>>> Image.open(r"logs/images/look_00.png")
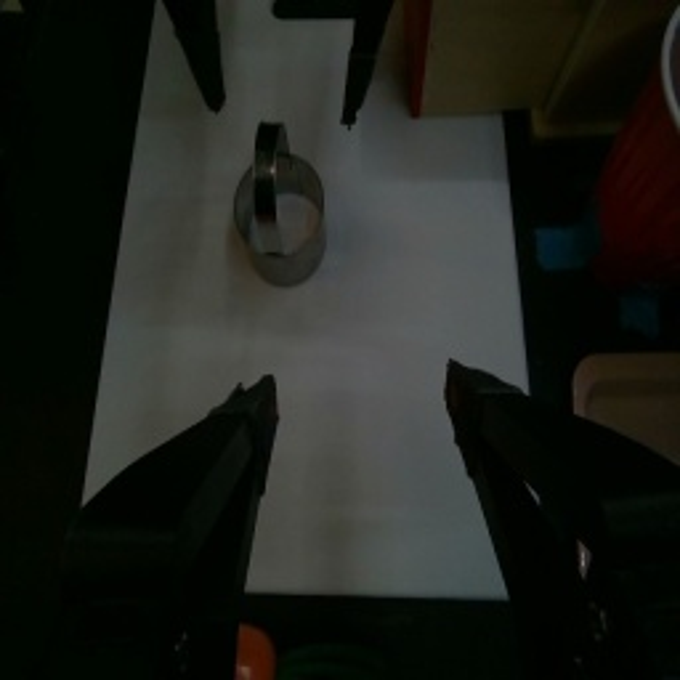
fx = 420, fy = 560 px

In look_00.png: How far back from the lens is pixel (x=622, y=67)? 25.4 centimeters
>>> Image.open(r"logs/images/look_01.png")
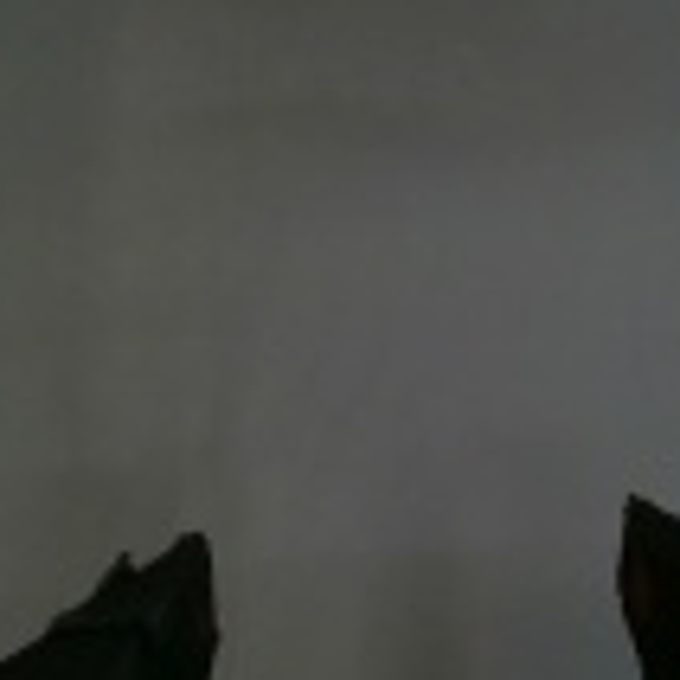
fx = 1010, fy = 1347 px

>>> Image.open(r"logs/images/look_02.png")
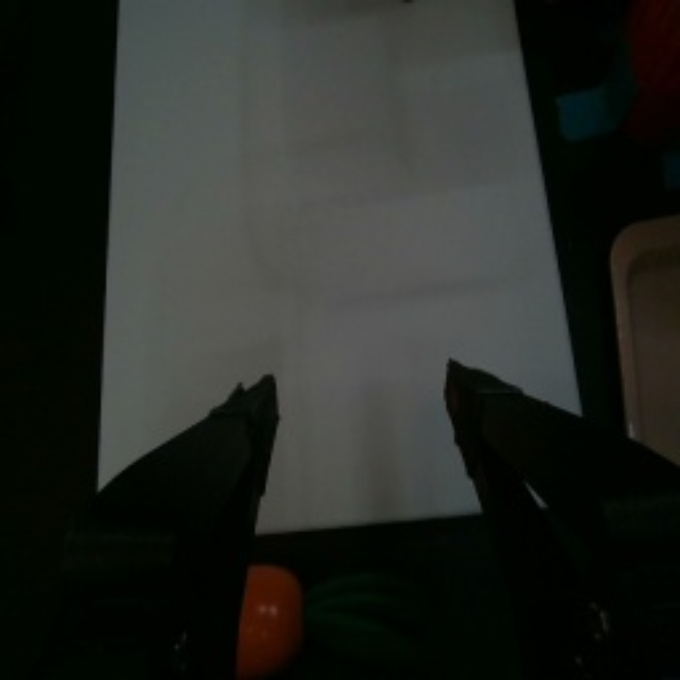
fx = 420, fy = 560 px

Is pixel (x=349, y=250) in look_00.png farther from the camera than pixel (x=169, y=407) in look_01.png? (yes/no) yes
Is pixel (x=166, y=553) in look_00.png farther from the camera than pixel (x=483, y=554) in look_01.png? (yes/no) no
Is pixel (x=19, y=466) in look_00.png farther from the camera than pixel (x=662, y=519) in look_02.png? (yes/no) yes
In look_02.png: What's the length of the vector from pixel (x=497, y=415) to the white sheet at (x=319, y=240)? 15.7 centimeters
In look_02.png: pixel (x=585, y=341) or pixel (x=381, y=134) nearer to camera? pixel (x=585, y=341)
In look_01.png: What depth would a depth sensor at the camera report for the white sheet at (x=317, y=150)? 25.1 centimeters
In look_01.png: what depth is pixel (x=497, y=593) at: 21.8 centimeters
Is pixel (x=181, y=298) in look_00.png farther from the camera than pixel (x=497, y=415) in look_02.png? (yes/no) yes
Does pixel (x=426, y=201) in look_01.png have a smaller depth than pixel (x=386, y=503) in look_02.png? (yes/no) no
